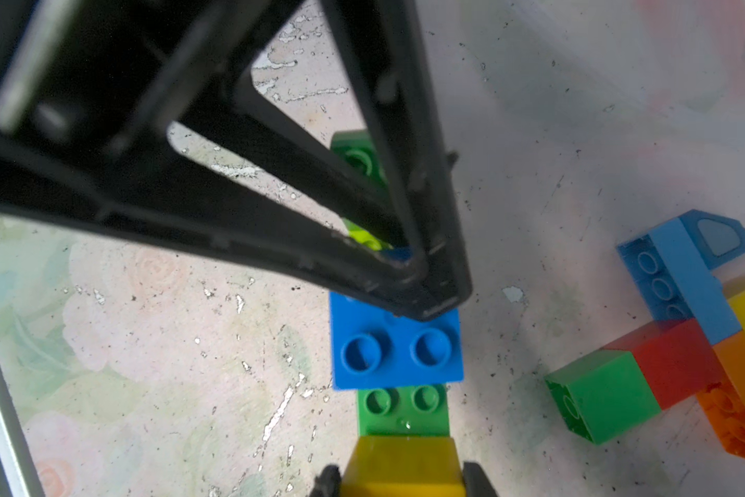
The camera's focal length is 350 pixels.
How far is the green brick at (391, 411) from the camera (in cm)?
10.1
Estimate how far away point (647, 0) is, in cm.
25.9
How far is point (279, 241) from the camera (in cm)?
6.2
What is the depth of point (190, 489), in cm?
21.0
